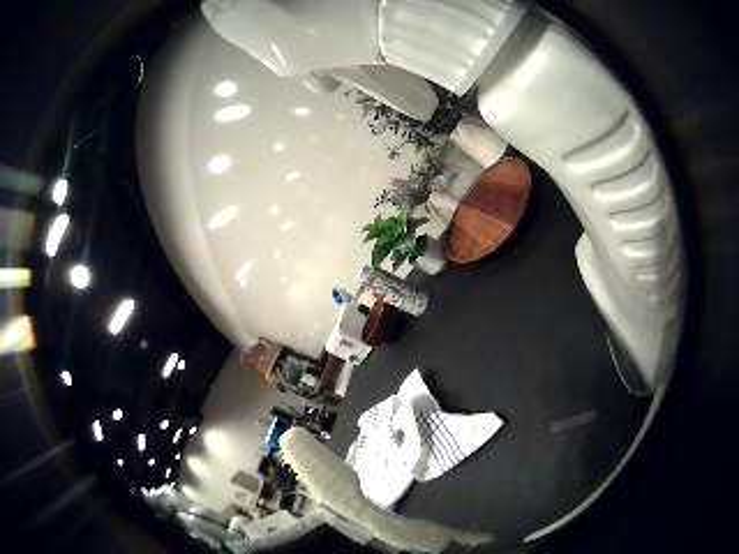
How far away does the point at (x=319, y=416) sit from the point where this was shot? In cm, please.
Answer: 278.3 centimetres
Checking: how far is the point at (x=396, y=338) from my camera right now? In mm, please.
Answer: 550 millimetres
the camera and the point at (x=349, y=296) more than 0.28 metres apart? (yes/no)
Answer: yes
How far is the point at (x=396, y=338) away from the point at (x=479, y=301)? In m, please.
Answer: 0.335 metres
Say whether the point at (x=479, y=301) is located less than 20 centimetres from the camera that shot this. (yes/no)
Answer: no
